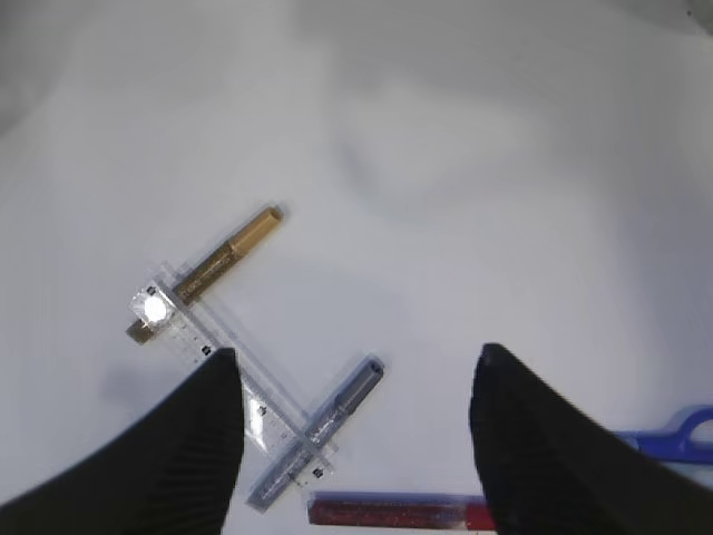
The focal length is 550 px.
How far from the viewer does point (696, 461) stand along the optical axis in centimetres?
28.4

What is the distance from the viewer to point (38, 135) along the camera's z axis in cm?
36.0

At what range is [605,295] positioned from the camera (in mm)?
288

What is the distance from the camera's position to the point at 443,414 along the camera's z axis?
1.053 feet

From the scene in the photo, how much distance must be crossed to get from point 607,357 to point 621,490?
0.249 m

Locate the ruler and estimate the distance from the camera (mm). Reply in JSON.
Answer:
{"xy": [254, 404], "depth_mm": 346}

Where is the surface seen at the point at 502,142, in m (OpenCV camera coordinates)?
(0.076, -0.055, 0.288)

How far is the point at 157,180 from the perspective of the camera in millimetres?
343

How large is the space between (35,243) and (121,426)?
13.9 cm

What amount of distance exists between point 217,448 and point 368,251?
22.2cm

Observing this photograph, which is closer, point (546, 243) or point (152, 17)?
point (546, 243)

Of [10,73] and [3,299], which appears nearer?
[10,73]

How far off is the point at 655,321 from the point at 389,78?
0.619 ft

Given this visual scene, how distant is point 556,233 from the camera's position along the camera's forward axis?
28.9cm

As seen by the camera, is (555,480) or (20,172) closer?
(555,480)

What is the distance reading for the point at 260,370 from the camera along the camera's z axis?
0.347 m

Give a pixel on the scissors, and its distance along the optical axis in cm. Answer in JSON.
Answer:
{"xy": [666, 446], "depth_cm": 28.7}

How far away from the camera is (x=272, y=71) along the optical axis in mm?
313

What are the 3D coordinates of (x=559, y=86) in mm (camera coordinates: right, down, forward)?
(101, -81, 278)
